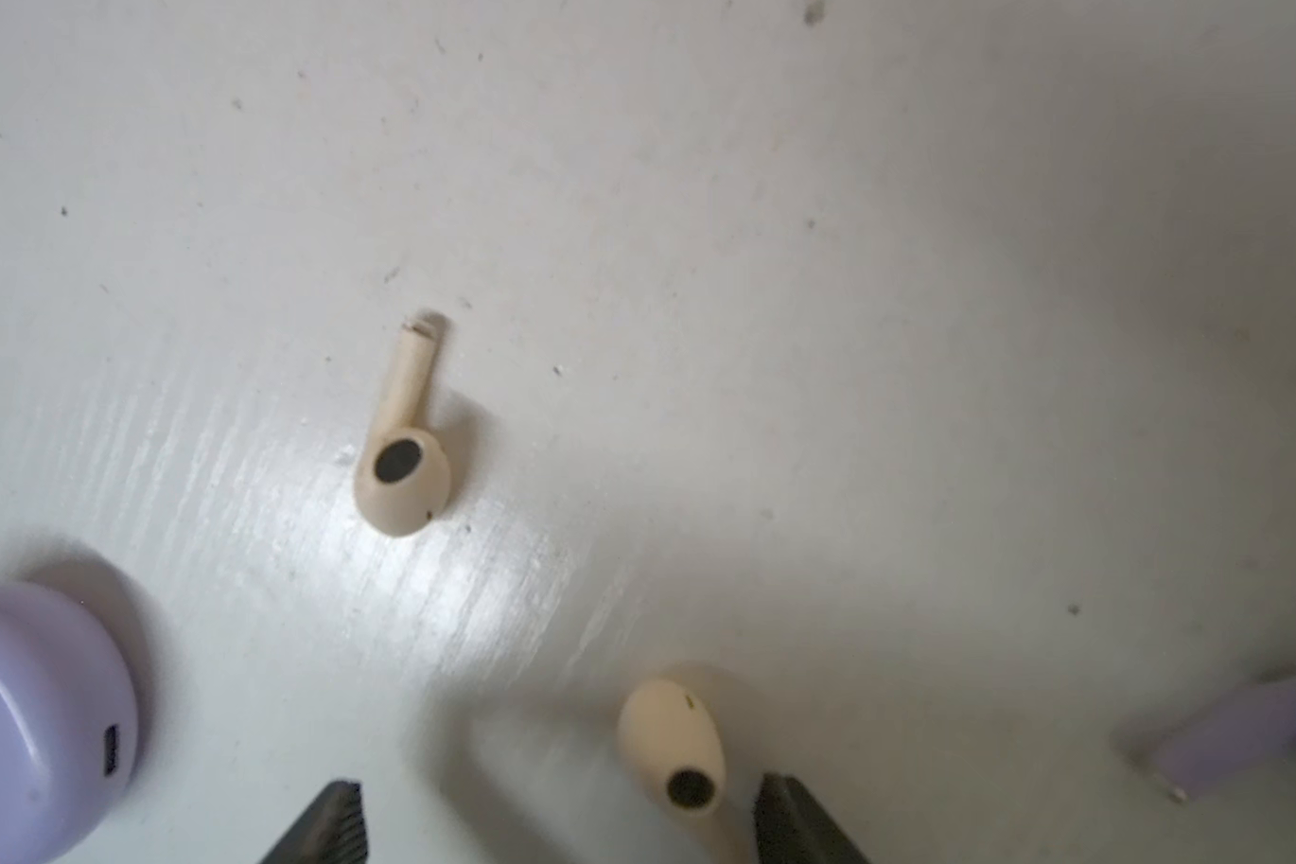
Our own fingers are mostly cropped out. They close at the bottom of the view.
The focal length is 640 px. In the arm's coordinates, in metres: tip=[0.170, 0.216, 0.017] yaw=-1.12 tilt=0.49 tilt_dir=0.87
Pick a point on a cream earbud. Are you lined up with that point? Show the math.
Cream earbud: pixel (672, 748)
Spot straight below the gripper: (570, 775)
Gap right in the picture ≈ 0.017 m
Gap up in the picture ≈ 0.011 m
Picture right, in the arm's axes = (cos(yaw), sin(yaw)) = (cos(-1.12), sin(-1.12)) = (0.436, -0.900)
Picture up, in the arm's axes = (-sin(yaw), cos(yaw)) = (0.900, 0.436)
Move = gap right × picture right + gap up × picture up = 0.017 × (0.436, -0.900) + 0.011 × (0.900, 0.436) = (0.017, -0.011) m
Target = tip + move = (0.170, 0.216) + (0.017, -0.011) = (0.187, 0.205) m
Distance to move = √(0.017² + (-0.011)²) = 0.02025 m
Lined up (within 0.02 m)? 0.02025 ≥ 0.02, so no
